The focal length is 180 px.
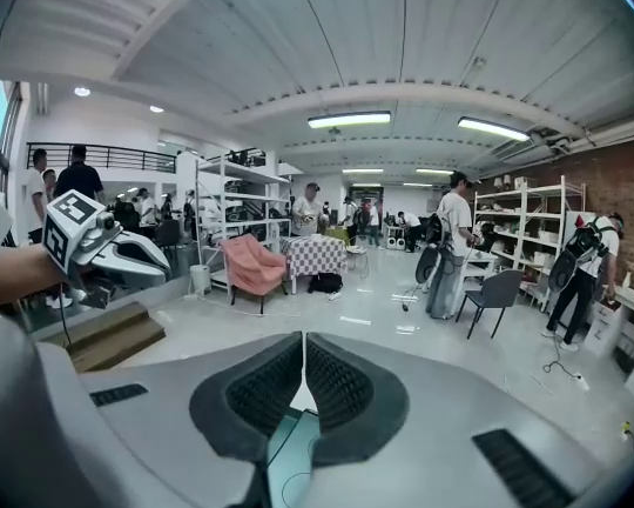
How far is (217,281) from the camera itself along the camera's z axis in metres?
3.62

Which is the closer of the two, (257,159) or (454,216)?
(454,216)

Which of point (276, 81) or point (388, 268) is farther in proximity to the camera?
point (388, 268)

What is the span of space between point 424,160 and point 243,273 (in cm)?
805.9

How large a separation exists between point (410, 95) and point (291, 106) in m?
2.38

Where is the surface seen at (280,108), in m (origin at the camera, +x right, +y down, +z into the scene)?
(-0.759, -3.148, 3.085)

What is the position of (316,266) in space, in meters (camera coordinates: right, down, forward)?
(-0.010, 0.266, 3.791)

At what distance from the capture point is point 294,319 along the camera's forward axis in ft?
9.51

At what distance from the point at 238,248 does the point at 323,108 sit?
11.339 ft

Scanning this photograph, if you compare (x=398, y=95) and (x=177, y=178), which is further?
(x=177, y=178)

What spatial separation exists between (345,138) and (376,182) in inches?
115.87

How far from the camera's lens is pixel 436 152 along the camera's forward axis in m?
5.28

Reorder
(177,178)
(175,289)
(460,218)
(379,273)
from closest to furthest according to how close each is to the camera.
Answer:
(460,218)
(175,289)
(379,273)
(177,178)

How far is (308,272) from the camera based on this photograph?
147.62 inches

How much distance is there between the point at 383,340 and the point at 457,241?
1.86 metres

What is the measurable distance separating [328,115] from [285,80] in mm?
1107

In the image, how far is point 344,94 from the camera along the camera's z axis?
8.757ft

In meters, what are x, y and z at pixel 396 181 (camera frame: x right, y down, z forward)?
(3.652, -3.228, 7.376)

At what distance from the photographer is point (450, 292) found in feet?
8.68

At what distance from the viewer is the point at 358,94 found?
2605 millimetres

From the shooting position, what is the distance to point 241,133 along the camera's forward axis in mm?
4240

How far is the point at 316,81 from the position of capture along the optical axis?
2491 mm

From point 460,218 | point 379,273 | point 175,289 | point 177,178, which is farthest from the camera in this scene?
point 177,178
